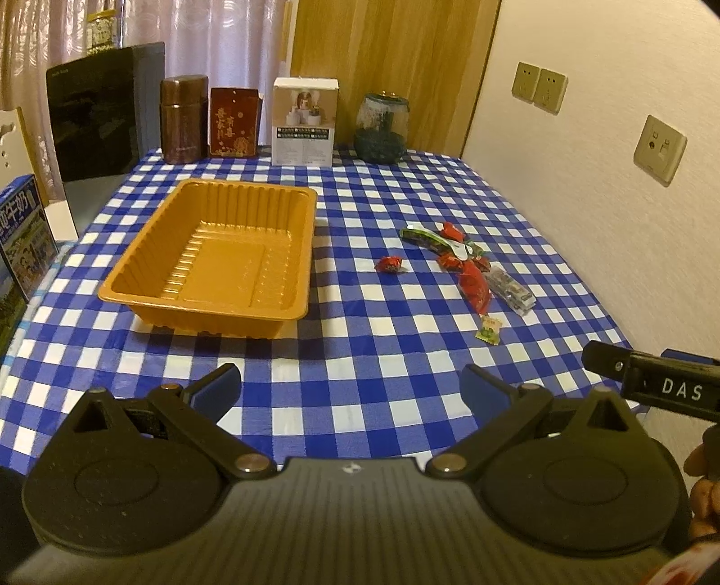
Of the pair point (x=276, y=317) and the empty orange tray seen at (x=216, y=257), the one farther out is the empty orange tray seen at (x=216, y=257).
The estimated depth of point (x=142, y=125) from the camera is 0.75 m.
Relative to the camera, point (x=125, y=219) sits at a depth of 0.47 m.
